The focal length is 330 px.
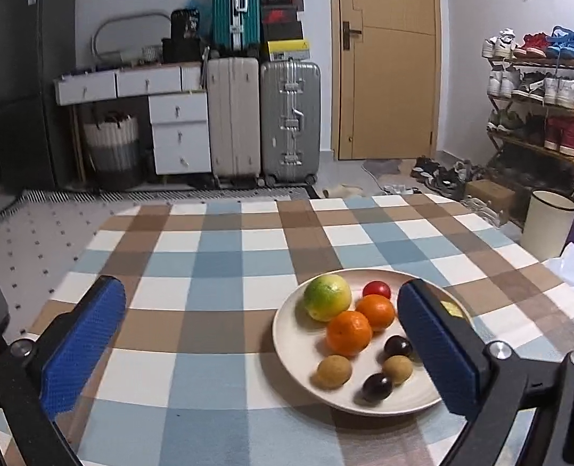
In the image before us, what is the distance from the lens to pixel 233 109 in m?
1.734

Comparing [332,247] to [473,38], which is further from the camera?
[473,38]

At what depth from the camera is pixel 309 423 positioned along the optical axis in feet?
0.748

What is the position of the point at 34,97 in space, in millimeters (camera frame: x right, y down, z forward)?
(-1565, -783, 1454)

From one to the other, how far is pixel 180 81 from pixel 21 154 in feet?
4.043

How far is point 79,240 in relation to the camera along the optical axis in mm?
1298

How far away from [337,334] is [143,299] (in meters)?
0.223

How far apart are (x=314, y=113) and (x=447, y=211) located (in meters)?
1.374

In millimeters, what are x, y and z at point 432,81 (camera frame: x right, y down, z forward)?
(1218, -1179, 2279)

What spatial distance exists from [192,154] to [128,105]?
63.5cm

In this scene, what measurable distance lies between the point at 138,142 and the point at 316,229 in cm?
172.7

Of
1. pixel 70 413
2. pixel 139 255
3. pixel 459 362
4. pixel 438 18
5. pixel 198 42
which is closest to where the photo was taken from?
pixel 459 362

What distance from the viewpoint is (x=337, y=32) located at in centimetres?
202.2

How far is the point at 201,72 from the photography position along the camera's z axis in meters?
1.649

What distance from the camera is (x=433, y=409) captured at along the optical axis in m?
0.229

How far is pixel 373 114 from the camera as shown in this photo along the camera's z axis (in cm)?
235.6

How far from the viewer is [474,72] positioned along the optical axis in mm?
1916

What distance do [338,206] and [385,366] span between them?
39.5cm

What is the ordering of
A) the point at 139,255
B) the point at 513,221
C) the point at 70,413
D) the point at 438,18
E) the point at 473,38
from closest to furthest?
1. the point at 70,413
2. the point at 139,255
3. the point at 513,221
4. the point at 473,38
5. the point at 438,18

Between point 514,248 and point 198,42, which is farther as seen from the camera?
point 198,42

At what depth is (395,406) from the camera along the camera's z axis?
0.232 metres

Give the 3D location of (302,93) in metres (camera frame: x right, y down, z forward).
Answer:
(0.094, -0.778, 1.721)

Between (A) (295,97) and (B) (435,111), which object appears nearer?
(A) (295,97)
